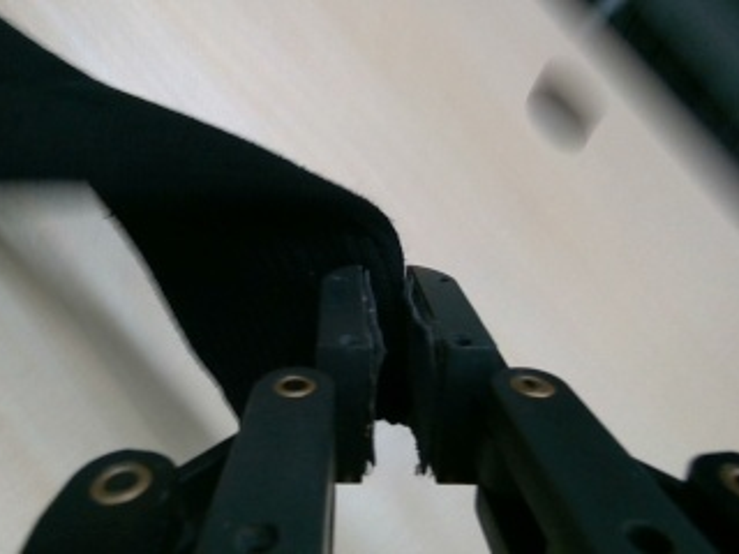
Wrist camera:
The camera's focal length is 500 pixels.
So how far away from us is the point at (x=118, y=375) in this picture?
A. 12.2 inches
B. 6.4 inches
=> B. 6.4 inches
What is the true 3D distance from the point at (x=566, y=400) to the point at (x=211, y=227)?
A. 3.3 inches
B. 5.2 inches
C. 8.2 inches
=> A. 3.3 inches
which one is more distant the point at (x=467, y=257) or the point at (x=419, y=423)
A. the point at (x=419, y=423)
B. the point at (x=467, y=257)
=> B. the point at (x=467, y=257)
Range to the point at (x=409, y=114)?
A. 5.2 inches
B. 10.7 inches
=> B. 10.7 inches
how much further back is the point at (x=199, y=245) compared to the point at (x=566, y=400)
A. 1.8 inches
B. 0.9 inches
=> A. 1.8 inches
